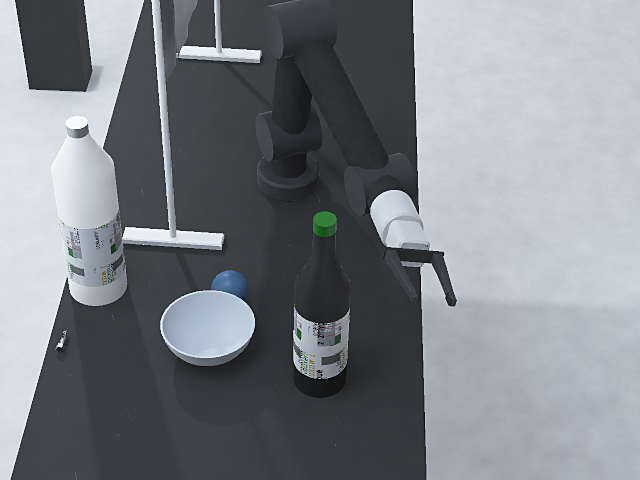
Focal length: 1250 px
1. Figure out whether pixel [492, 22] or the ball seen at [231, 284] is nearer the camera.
It's the ball seen at [231, 284].
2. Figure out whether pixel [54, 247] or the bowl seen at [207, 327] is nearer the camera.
It's the bowl seen at [207, 327].
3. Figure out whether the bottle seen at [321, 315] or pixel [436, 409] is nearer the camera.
It's the bottle seen at [321, 315].
